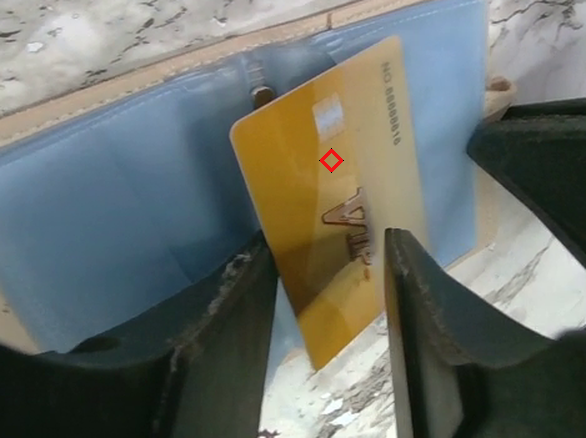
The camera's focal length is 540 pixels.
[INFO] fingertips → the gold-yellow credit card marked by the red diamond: 0.02 meters
